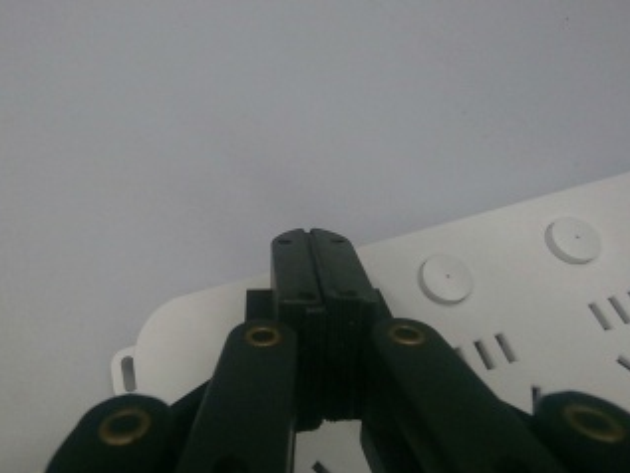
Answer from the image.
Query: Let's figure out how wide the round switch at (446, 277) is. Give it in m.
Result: about 0.015 m
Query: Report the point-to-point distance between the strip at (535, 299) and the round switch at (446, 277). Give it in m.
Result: about 0.025 m
